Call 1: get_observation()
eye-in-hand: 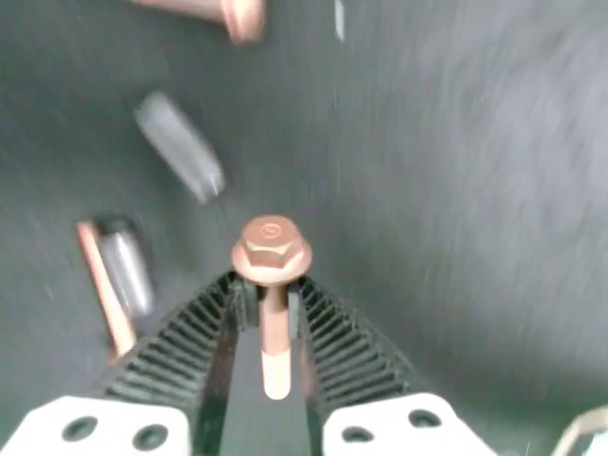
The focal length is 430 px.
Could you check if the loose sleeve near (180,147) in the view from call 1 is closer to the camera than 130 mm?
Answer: nope
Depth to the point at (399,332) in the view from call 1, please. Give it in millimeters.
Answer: approximately 214 mm
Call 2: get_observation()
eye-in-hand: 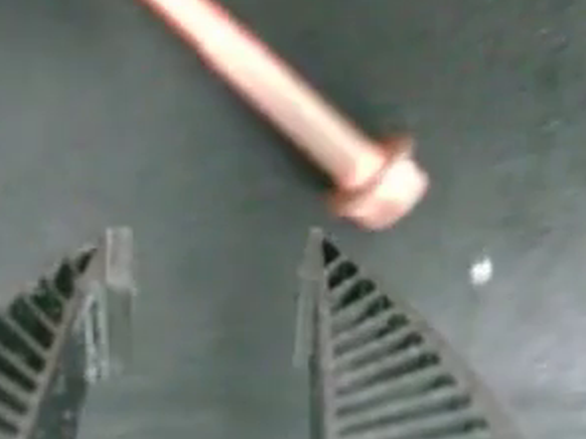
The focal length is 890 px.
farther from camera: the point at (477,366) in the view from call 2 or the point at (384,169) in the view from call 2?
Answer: the point at (477,366) in the view from call 2
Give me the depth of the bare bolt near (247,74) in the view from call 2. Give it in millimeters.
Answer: approximately 163 mm
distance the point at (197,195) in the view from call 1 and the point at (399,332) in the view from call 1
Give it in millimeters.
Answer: approximately 118 mm
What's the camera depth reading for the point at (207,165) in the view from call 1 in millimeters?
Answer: approximately 179 mm
